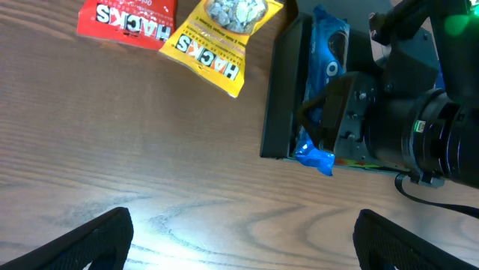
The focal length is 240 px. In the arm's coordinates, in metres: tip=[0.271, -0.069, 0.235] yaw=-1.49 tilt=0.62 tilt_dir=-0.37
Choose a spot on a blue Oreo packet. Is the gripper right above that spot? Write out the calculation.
Blue Oreo packet: at (330, 33)
Spot straight below the gripper: (186, 176)
Gap right in the picture ~ 0.138 m
Gap up in the picture ~ 0.160 m
Picture right, in the arm's axes = (cos(yaw), sin(yaw)) = (cos(-1.49), sin(-1.49)) = (0.081, -0.997)
Picture up, in the arm's axes = (-sin(yaw), cos(yaw)) = (0.997, 0.081)
Move = gap right * picture right + gap up * picture up = 0.138 * (0.081, -0.997) + 0.160 * (0.997, 0.081) = (0.171, -0.125) m
Target = tip + move = (0.271, -0.069) + (0.171, -0.125) = (0.442, -0.194) m
Distance to move = sqrt(0.171**2 + (-0.125)**2) = 0.212 m
Lined up (within 0.02 m)? 0.212 >= 0.02, so no
